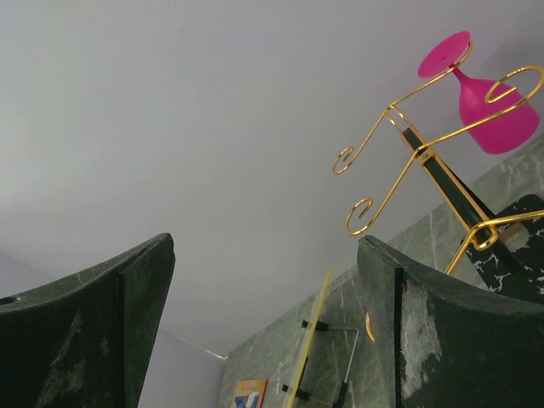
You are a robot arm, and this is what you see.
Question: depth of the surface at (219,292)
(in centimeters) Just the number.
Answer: 92.1

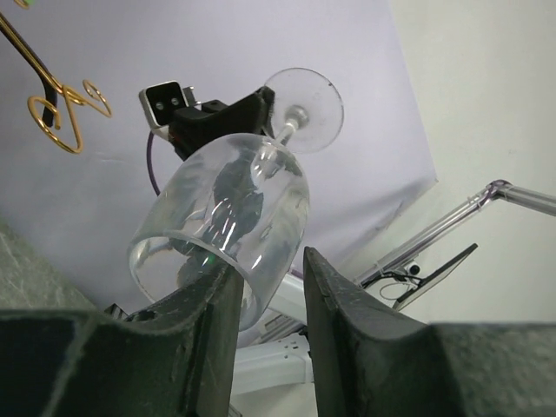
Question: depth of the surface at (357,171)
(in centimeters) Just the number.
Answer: 85.3

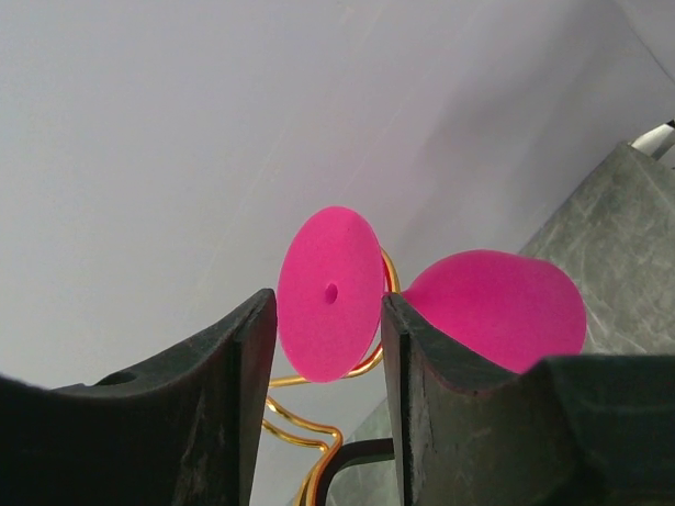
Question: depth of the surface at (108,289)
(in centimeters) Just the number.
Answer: 29.4

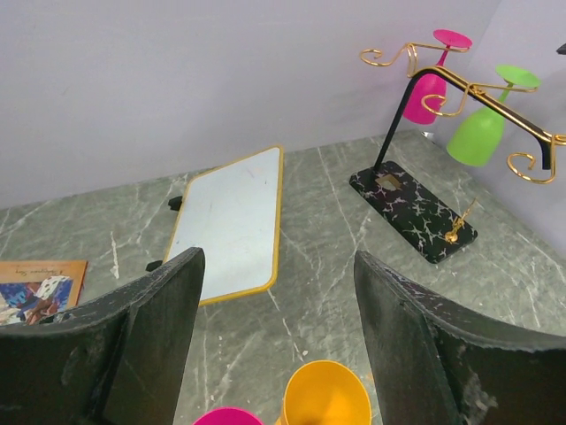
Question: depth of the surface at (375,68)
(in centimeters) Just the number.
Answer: 76.3

